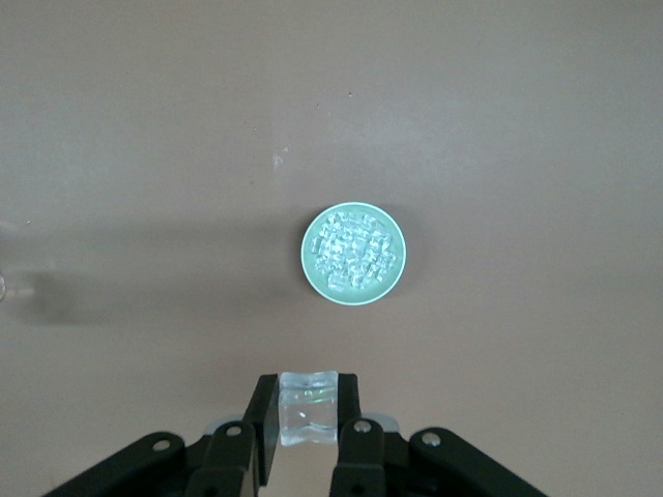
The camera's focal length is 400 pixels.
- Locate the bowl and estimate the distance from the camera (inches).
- (309,249), 21.0 inches
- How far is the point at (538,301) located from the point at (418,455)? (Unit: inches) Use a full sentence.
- The direct distance between the point at (538,301) and the point at (418,455) works out to 21.5 inches.
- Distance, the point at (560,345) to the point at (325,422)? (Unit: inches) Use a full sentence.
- The distance from the point at (560,345) to the point at (325,422) is 22.0 inches.
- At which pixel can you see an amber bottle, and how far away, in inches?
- No amber bottle in view, so I can't say.
